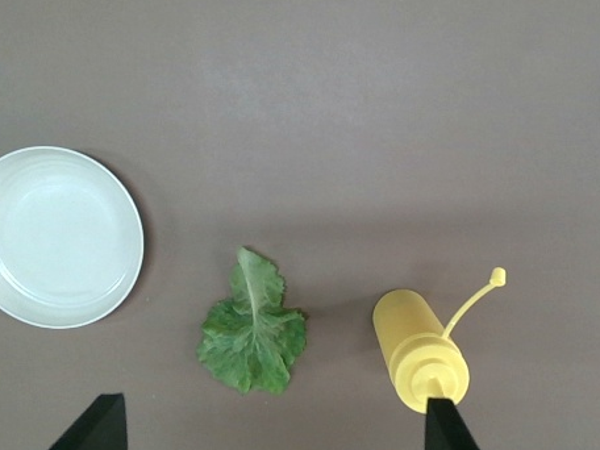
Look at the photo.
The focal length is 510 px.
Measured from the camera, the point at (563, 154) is 539 millimetres away.
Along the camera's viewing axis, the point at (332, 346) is 583 millimetres out.
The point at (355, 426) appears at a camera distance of 597 millimetres.
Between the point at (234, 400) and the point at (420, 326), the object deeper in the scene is the point at (234, 400).
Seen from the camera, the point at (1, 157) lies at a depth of 542 millimetres.
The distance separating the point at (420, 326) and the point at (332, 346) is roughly 162 millimetres.
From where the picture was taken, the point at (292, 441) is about 603 millimetres away.
